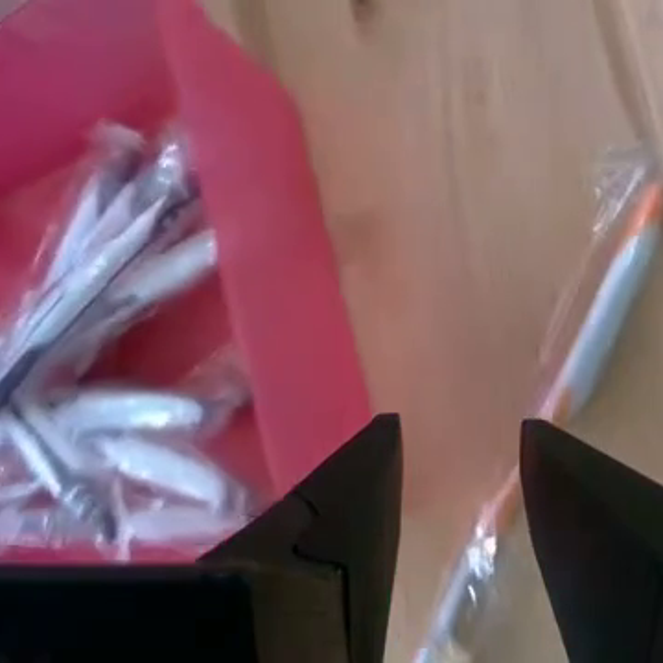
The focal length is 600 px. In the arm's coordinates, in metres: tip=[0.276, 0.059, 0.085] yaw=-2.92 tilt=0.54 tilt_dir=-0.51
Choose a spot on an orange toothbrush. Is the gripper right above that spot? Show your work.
Orange toothbrush: at (595, 341)
Spot straight below the gripper: (547, 399)
Error right in the picture: about 0.014 m
Error up in the picture: about 0.017 m
Picture right, in the arm's axes = (cos(yaw), sin(yaw)) = (cos(-2.92), sin(-2.92)) = (-0.976, -0.220)
Picture up, in the arm's axes = (-sin(yaw), cos(yaw)) = (0.220, -0.976)
Move = error right * picture right + error up * picture up = 0.014 * (-0.976, -0.220) + 0.017 * (0.220, -0.976) = (-0.010, -0.020) m
New position = tip + move = (0.276, 0.059) + (-0.010, -0.020) = (0.266, 0.039) m
Distance to move = sqrt((-0.010)^2 + (-0.020)^2) = 0.022 m
Lined up (within 0.02 m)? 0.022 >= 0.02, so no
